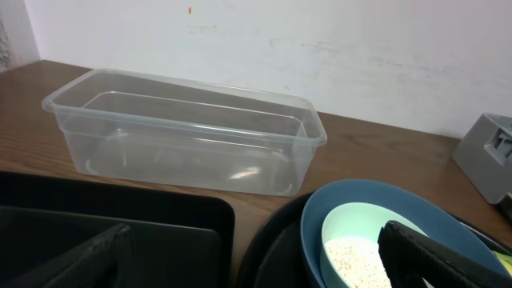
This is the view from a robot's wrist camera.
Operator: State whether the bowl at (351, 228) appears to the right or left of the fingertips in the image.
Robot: Right.
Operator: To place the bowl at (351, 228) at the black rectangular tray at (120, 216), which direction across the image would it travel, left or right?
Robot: Left.
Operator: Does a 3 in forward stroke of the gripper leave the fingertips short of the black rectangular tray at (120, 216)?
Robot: Yes.
